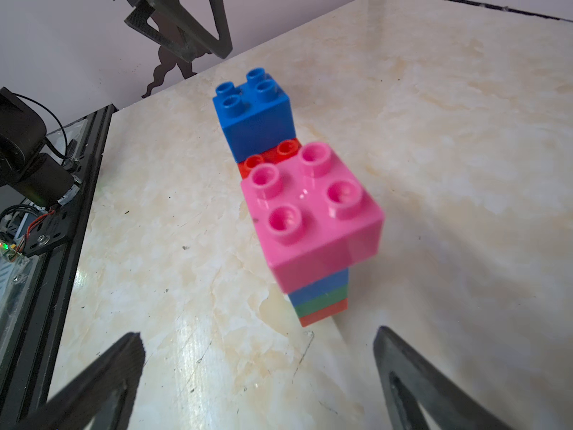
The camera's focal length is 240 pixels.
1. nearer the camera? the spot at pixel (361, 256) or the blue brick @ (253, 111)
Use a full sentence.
Weighing the spot at pixel (361, 256) against the blue brick @ (253, 111) for camera distance, the nearer is the spot at pixel (361, 256).
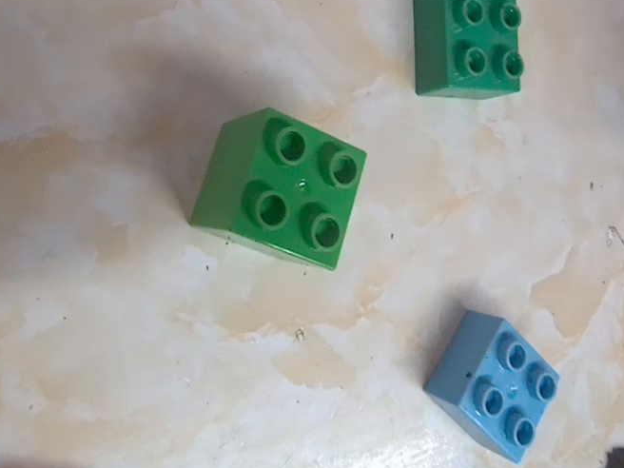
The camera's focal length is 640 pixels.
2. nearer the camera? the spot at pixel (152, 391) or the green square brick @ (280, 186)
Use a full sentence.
Weighing the spot at pixel (152, 391) against the green square brick @ (280, 186) for camera distance, the nearer is the green square brick @ (280, 186).
